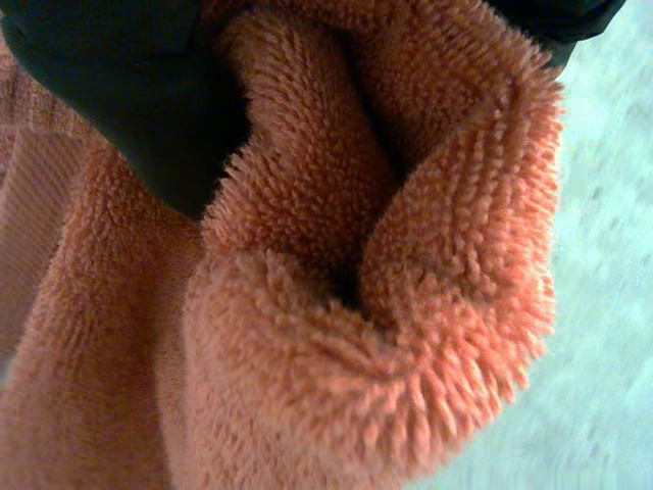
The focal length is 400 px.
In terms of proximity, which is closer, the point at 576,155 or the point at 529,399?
the point at 529,399

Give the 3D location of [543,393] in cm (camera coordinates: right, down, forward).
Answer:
(28.5, 19.6, 51.5)

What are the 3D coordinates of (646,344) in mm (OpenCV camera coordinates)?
(460, 146, 566)

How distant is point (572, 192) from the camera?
596 mm

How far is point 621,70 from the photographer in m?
0.676

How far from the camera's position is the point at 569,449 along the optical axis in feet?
1.660

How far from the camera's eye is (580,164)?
2.008 ft

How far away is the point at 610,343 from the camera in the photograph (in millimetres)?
554

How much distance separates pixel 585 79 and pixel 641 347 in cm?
42.7

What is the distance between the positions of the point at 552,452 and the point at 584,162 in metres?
0.419

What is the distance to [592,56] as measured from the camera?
668mm

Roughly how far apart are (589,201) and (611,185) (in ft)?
0.184

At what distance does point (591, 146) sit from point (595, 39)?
8.12 inches

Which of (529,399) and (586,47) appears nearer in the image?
(529,399)

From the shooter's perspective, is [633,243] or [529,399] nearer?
[529,399]

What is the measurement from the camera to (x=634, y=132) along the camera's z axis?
2.142 feet

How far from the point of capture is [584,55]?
2.178 ft

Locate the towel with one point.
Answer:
(388, 287)
